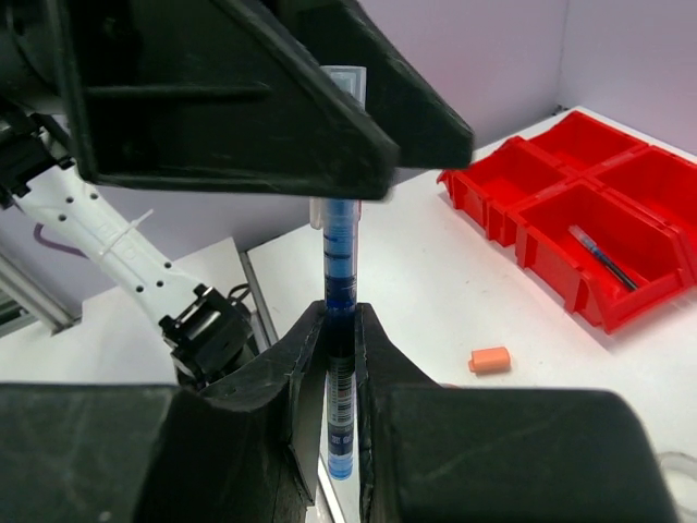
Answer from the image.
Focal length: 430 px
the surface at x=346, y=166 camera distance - 0.094 m
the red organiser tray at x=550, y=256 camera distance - 0.499 m
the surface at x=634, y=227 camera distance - 0.502 m
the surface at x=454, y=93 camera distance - 0.763 m
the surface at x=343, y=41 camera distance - 0.143 m
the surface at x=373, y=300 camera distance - 0.591 m
